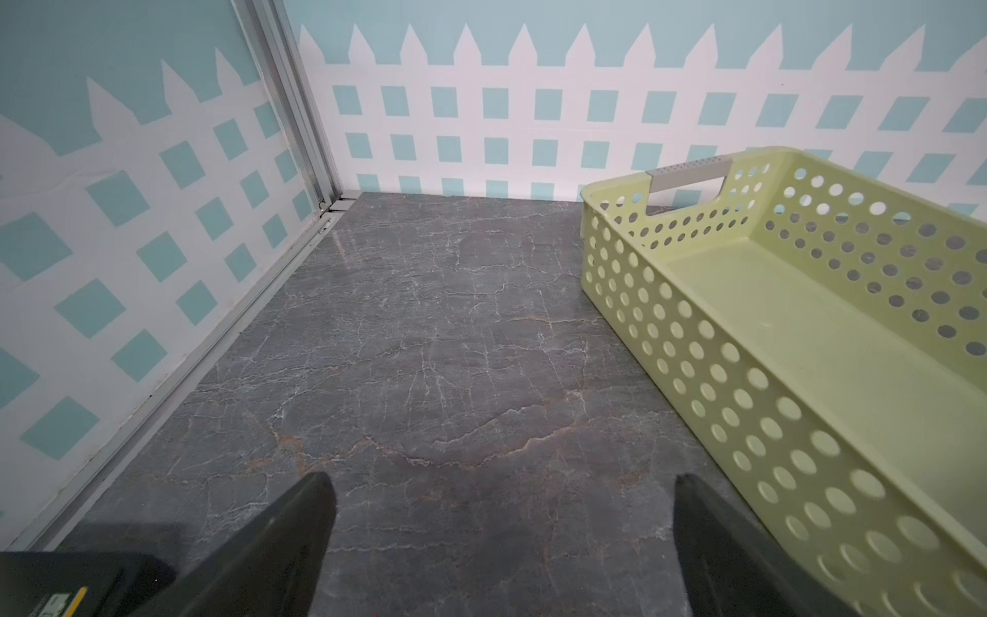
Question: how much further does the gripper need to advance to be level with the basket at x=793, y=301
Reply in plain English.
Answer: Close to 18.5 cm.

Question: How far across, left or right, is the basket from the jaws? Reply in plain English.
Answer: It comes to 24.1 cm to the right.

